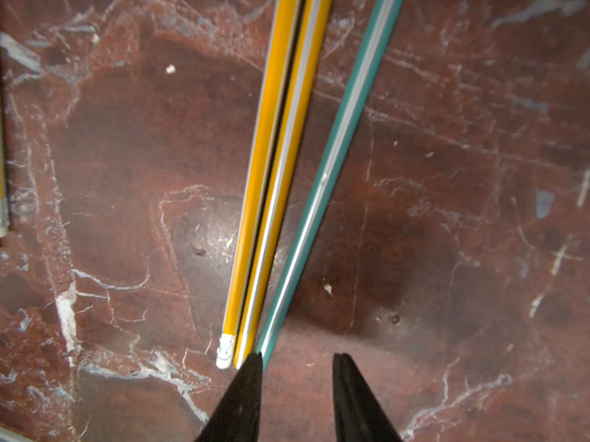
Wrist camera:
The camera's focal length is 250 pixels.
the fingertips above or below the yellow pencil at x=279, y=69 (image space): Below.
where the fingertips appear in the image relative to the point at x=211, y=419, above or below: Above.
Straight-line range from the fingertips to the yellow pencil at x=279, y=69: 4 inches.
